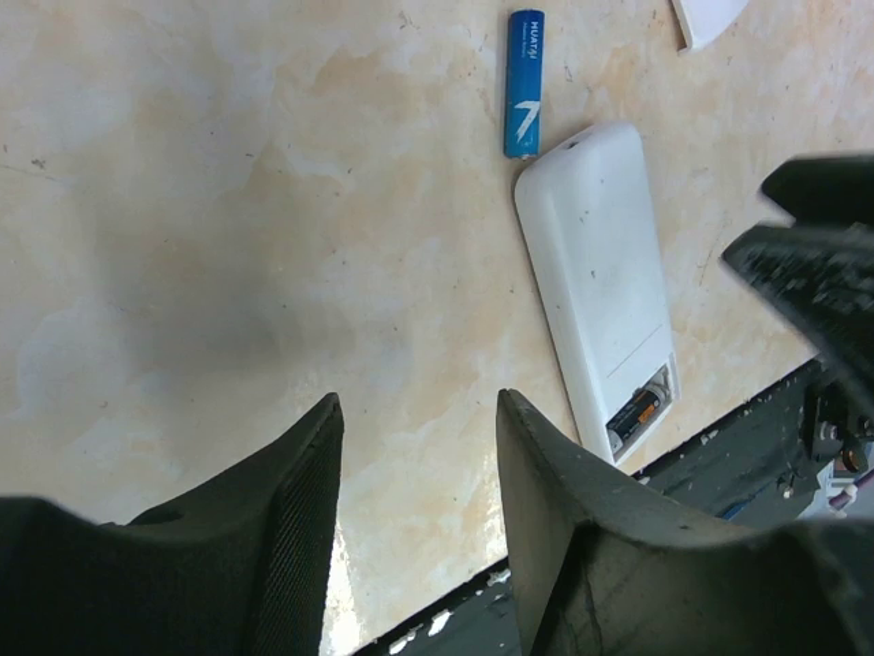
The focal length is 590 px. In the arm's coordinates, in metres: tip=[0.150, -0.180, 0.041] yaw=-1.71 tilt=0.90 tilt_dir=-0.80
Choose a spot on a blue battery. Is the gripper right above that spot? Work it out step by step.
Blue battery: at (523, 40)
Going straight down, the gripper lands at: (358, 377)
Error right in the image ≈ 0.053 m
Error up in the image ≈ 0.098 m
Image right, in the arm's axes = (cos(yaw), sin(yaw)) = (cos(-1.71), sin(-1.71)) = (-0.139, -0.990)
Image up, in the arm's axes = (-sin(yaw), cos(yaw)) = (0.990, -0.139)
Move = error right × image right + error up × image up = 0.053 × (-0.139, -0.990) + 0.098 × (0.990, -0.139) = (0.090, -0.066) m
Goal = tip + move = (0.150, -0.180) + (0.090, -0.066) = (0.240, -0.246) m
Length of the move = √(0.090² + (-0.066)²) = 0.112 m
Lined up (within 0.02 m)? 0.112 ≥ 0.02, so no
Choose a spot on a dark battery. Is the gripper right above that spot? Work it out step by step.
Dark battery: at (637, 413)
Going straight down, the gripper lands at: (358, 377)
Error right in the image ≈ 0.129 m
Error up in the image ≈ -0.036 m
Image right, in the arm's axes = (cos(yaw), sin(yaw)) = (cos(-1.71), sin(-1.71)) = (-0.139, -0.990)
Image up, in the arm's axes = (-sin(yaw), cos(yaw)) = (0.990, -0.139)
Move = error right × image right + error up × image up = 0.129 × (-0.139, -0.990) + (-0.036) × (0.990, -0.139) = (-0.054, -0.123) m
Goal = tip + move = (0.150, -0.180) + (-0.054, -0.123) = (0.096, -0.303) m
Length of the move = √((-0.054)² + (-0.123)²) = 0.134 m
Lined up (within 0.02 m)? 0.134 ≥ 0.02, so no
